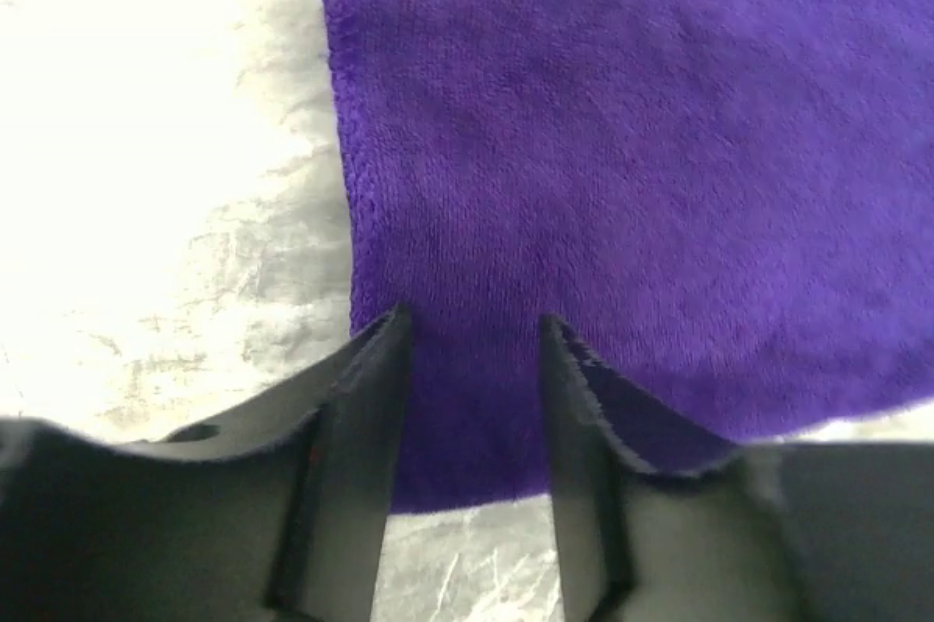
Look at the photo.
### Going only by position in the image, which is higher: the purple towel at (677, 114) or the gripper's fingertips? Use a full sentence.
In the image, the purple towel at (677, 114) appears higher than the gripper's fingertips.

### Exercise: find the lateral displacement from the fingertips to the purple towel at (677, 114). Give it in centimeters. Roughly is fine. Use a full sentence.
The sideways correction needed to align the end effector with the purple towel at (677, 114) is 5 centimeters to the right.

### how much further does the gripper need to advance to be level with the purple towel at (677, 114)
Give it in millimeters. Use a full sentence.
Along the tool axis, the purple towel at (677, 114) sits beyond the tool tip by 45 millimeters.

